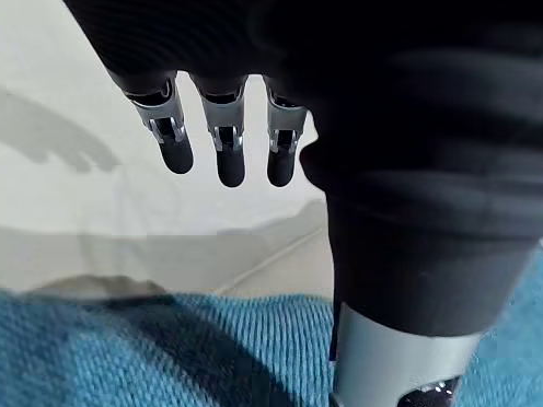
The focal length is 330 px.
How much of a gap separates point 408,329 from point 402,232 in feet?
0.070

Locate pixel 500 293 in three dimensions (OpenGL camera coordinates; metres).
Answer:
(0.045, -0.018, -0.061)

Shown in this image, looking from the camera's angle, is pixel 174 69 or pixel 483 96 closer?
pixel 483 96

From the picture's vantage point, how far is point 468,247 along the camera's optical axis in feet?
0.184

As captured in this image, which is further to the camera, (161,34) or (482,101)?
(161,34)

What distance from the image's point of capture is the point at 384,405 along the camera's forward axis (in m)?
0.068

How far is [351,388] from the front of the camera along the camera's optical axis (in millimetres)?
71

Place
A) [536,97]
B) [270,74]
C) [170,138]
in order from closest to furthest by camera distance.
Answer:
[536,97]
[270,74]
[170,138]

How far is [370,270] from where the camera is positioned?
64 millimetres

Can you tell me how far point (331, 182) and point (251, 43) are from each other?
33mm

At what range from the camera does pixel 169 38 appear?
8.0 centimetres

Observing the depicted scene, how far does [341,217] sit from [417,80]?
0.028 m

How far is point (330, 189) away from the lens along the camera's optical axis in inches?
2.55

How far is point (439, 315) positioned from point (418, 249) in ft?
0.049

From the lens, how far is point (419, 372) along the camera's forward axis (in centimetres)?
6.5

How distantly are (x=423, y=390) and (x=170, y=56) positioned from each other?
0.097m

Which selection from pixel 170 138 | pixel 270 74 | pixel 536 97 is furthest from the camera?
pixel 170 138

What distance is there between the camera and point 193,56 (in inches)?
3.29

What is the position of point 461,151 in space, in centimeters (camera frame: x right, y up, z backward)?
(3.0, 0.8, -5.1)

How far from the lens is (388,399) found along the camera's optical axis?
0.221 ft

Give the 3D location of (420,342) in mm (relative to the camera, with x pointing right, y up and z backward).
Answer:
(30, -28, -63)

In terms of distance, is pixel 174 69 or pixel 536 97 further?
pixel 174 69
